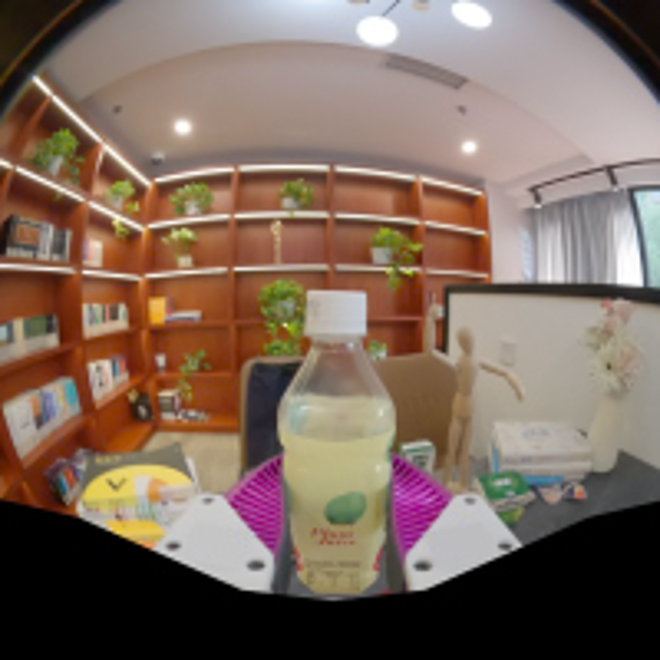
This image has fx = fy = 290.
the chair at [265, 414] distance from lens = 95 cm.
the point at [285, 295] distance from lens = 219 cm.
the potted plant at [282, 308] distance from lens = 218 cm.
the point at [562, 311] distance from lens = 66 cm.
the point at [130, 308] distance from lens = 210 cm.
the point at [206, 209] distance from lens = 210 cm.
